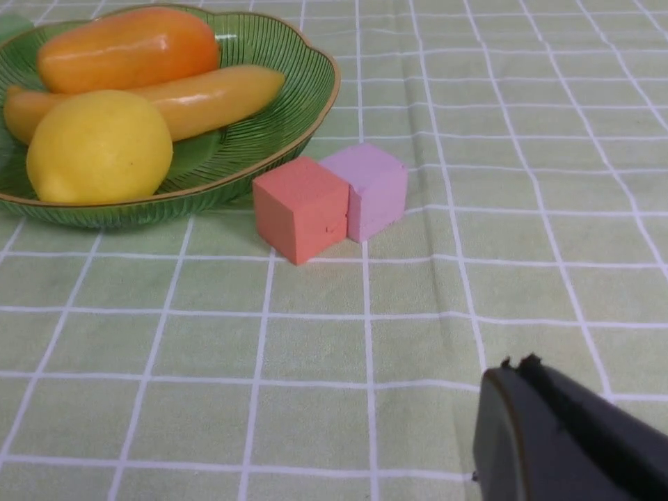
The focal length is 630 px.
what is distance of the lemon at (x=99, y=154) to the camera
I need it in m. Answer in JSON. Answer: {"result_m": 0.30}
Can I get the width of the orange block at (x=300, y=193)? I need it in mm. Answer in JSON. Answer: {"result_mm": 54}
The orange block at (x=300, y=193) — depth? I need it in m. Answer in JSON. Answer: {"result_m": 0.31}
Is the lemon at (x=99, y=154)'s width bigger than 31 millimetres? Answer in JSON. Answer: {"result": true}
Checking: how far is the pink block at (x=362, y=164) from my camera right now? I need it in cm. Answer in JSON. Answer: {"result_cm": 33}
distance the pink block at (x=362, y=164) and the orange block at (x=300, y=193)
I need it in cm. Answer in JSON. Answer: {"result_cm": 4}
